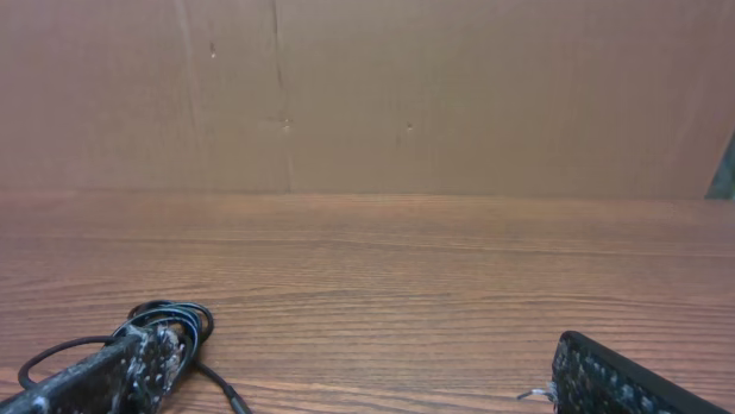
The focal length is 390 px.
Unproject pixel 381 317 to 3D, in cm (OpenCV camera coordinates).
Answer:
(1.3, 10.5, 37.0)

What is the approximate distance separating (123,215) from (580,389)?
2.105 feet

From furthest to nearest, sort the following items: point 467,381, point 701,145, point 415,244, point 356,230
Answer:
point 701,145 → point 356,230 → point 415,244 → point 467,381

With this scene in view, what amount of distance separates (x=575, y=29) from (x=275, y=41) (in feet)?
1.366

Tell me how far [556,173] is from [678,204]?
0.187m

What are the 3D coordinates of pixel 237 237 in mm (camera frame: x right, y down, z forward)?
(-173, 40, 513)

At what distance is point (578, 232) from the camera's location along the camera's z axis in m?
0.509

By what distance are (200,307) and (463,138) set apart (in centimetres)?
43.0

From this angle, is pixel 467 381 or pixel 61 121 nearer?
pixel 467 381

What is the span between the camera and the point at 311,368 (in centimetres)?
31.7

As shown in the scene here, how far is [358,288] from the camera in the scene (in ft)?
1.347

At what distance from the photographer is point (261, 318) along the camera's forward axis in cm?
37.1

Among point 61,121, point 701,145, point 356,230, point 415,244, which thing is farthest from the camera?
point 61,121

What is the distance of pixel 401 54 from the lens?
0.550 metres

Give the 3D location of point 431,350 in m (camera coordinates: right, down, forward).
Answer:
(0.055, 0.124, 0.332)

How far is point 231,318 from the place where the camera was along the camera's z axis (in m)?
0.372

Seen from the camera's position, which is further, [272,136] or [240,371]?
[272,136]

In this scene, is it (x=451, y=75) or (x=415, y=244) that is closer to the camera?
(x=415, y=244)

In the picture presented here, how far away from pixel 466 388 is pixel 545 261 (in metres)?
0.218

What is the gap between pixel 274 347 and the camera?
33.8cm

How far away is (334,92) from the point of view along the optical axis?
0.579 m

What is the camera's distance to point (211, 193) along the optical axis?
64.8cm

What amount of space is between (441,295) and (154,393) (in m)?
0.343
